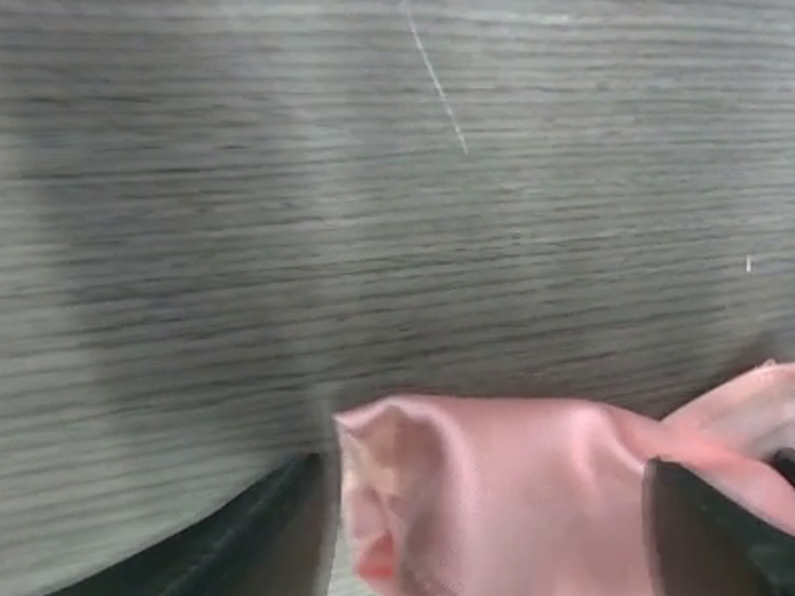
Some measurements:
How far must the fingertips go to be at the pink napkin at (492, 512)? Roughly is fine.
0.01 m
